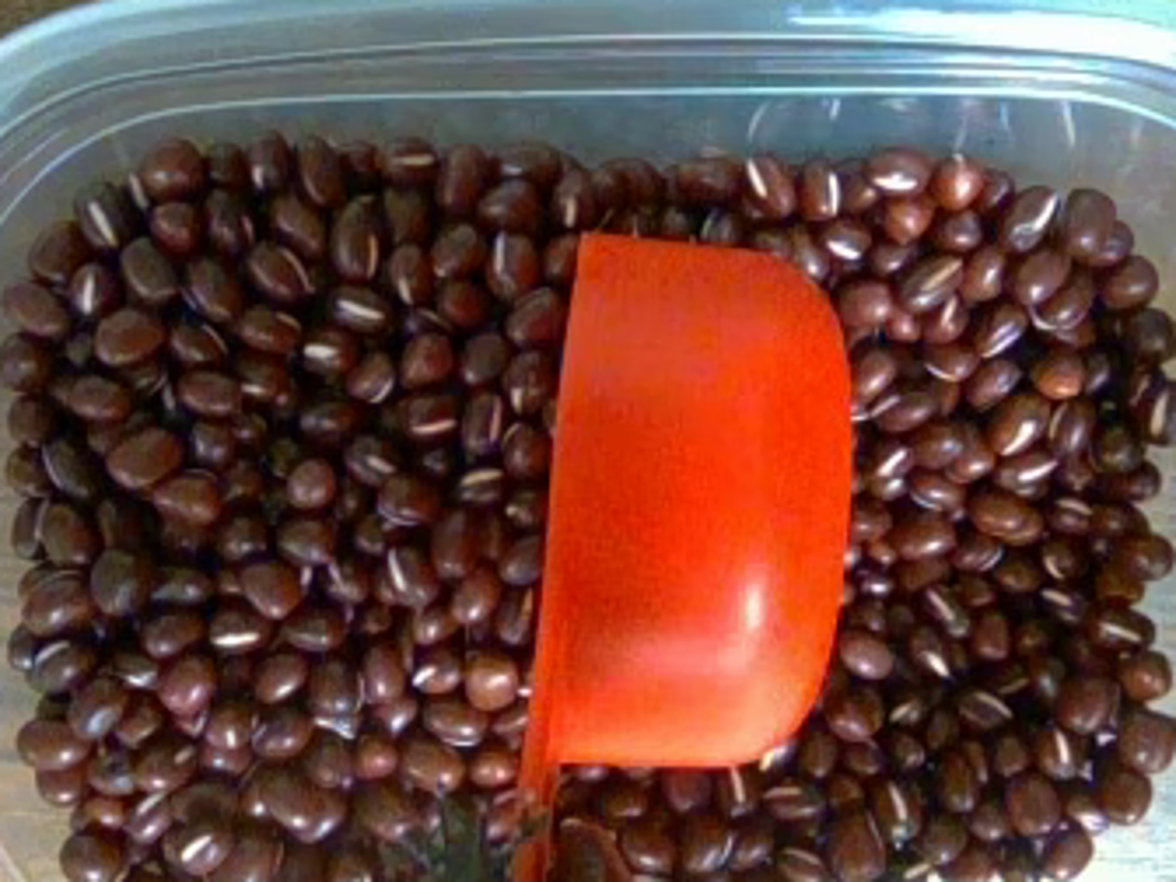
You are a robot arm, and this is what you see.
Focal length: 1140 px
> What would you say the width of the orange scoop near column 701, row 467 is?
2.9 cm.
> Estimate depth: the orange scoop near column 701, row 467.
10.7 cm.
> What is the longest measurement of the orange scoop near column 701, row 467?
5.2 cm.
